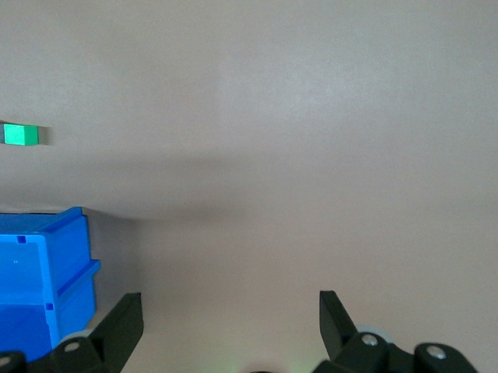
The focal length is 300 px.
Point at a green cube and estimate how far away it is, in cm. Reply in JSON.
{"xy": [18, 134], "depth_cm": 52.6}
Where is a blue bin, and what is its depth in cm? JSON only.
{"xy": [47, 267], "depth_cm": 46.5}
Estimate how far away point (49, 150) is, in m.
0.576
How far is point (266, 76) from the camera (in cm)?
53.7
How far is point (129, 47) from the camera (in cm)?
53.1
